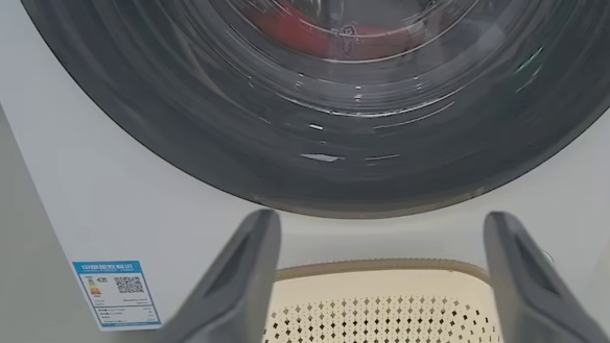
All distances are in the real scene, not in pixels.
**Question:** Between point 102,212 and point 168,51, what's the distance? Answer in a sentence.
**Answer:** I get 188mm.

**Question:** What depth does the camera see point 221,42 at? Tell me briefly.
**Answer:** Looks like 415mm.

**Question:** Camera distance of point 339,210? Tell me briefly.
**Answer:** Close to 436mm.

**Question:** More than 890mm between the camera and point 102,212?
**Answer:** no

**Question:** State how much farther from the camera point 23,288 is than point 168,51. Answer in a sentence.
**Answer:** Point 23,288 is 308mm farther back.

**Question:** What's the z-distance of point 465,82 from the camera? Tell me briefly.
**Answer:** Estimated at 406mm.

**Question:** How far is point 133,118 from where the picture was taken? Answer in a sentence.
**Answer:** The depth is 399mm.

